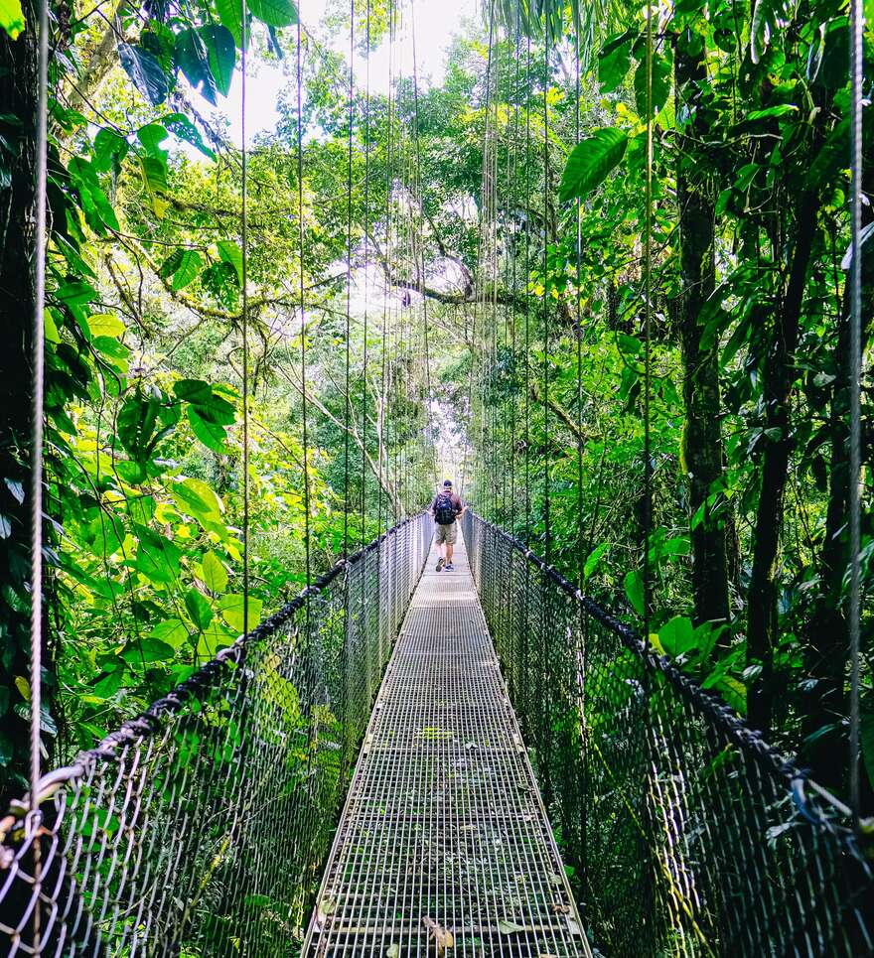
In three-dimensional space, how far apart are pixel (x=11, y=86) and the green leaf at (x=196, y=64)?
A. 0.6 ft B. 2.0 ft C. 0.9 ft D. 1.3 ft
B.
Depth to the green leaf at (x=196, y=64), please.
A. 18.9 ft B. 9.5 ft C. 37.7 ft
B.
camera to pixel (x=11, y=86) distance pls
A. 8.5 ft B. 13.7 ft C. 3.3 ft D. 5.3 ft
A.
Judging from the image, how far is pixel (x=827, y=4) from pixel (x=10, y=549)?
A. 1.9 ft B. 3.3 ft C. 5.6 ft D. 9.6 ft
D.
